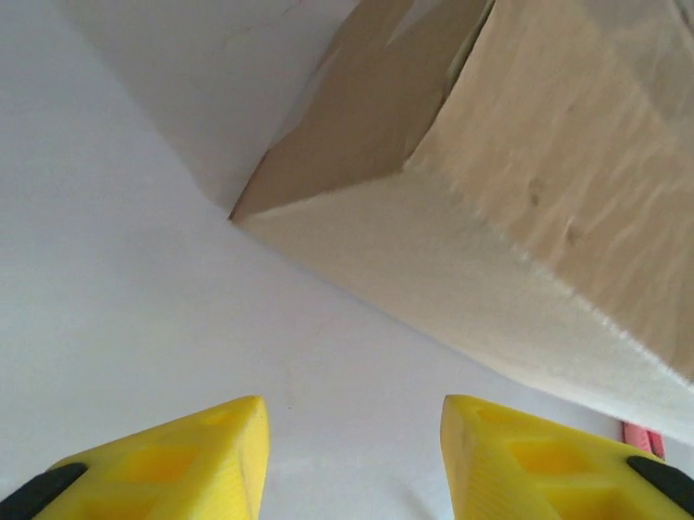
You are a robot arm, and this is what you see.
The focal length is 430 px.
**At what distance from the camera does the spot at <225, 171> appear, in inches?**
Approximately 8.2 inches.

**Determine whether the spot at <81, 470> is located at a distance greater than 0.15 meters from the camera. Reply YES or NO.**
NO.

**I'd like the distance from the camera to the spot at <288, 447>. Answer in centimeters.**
The depth is 22.6 centimeters.

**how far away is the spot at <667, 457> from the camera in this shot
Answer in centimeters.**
Somewhere near 37.0 centimeters.

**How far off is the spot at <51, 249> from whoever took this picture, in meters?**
Close to 0.180 meters.

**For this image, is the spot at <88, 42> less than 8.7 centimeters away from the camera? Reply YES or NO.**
NO.

